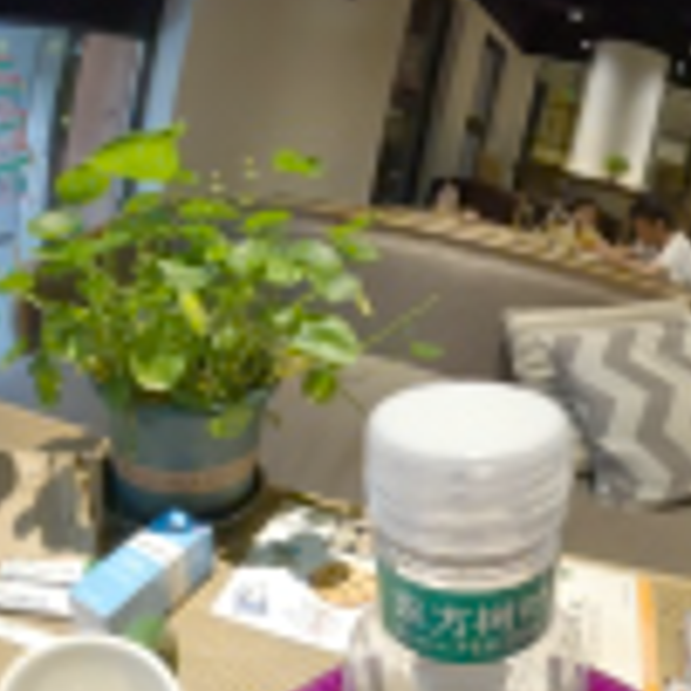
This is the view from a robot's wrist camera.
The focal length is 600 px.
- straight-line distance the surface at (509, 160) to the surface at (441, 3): 7.0 ft
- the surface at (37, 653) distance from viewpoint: 0.7 ft
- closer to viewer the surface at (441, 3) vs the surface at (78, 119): The surface at (78, 119)
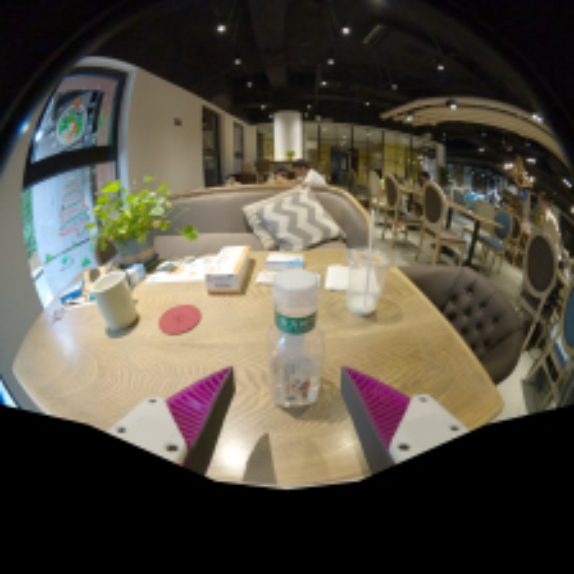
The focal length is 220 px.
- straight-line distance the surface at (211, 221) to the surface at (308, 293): 4.9 ft
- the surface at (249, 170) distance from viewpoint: 16.8 ft
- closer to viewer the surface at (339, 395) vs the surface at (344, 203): The surface at (339, 395)
